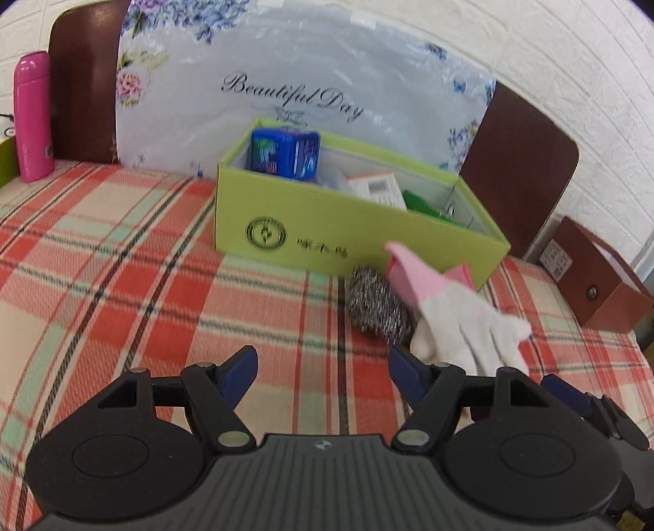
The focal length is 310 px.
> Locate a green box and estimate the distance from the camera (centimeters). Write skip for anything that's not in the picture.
327,229, 24.9 cm
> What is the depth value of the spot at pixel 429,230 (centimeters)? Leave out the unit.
24.5
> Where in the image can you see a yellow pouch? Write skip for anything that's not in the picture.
skip
